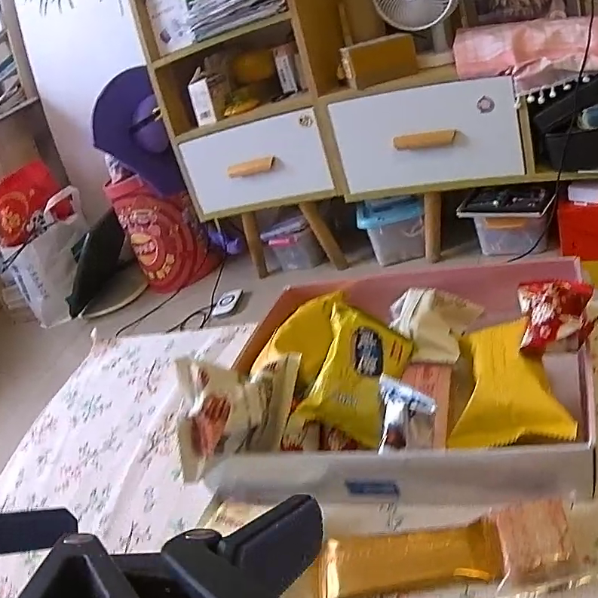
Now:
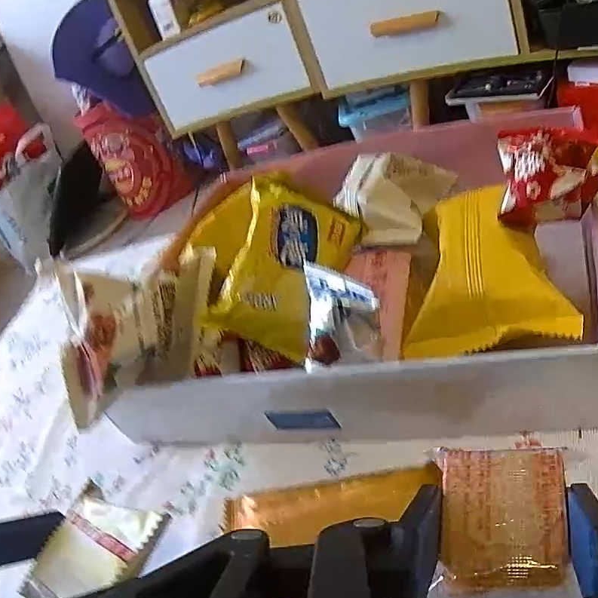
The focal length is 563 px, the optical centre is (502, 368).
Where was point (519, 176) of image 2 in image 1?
[535, 321]
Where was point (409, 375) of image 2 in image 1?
[454, 460]
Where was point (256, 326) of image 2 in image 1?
[338, 417]
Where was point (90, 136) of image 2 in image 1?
[119, 206]
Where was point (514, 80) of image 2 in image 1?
[519, 197]
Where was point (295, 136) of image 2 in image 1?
[314, 233]
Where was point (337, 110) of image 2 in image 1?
[356, 212]
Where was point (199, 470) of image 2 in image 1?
hidden
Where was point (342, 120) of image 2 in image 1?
[360, 223]
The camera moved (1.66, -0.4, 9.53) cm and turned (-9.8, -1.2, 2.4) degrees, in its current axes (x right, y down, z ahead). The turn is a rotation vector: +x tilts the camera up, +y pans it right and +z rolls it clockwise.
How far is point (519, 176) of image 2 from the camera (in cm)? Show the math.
Match in image 1: (535, 321)
Lens distortion: too large to triangulate
Depth by eye ≈ 22.7 cm
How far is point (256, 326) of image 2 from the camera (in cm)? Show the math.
Match in image 1: (338, 417)
Lens distortion: too large to triangulate
Depth by eye ≈ 22.2 cm
